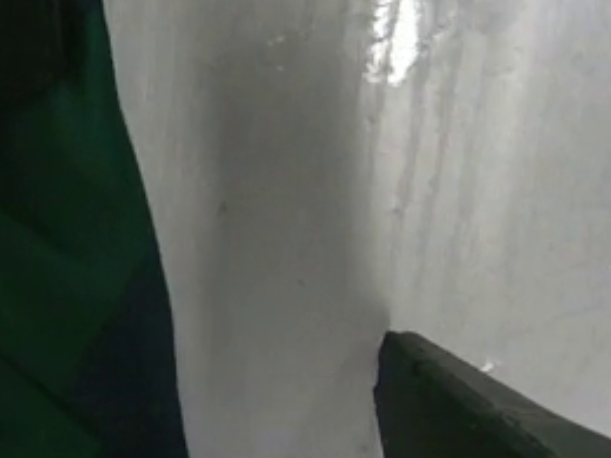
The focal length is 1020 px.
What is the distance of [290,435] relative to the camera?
16.0 centimetres

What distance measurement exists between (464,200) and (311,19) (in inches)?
1.37

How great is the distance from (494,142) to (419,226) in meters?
0.016

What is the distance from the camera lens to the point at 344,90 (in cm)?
14.6

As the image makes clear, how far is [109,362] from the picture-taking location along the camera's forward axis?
0.129 meters

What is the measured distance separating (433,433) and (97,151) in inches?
2.09

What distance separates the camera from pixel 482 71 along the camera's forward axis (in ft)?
0.488

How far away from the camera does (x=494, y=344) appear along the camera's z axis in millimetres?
161

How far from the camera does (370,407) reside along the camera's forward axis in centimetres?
16.1

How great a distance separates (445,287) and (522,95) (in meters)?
0.030

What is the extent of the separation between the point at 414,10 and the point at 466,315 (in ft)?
0.152

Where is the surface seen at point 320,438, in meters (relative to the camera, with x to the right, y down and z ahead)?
(0.002, 0.032, 0.161)

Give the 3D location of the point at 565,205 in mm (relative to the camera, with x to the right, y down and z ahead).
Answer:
(37, -3, 157)

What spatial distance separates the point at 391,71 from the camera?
14.6cm

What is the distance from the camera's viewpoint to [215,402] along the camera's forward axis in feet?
0.511

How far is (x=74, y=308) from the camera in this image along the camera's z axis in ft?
0.412

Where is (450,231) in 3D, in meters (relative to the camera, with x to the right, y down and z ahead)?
(0.020, 0.000, 0.155)
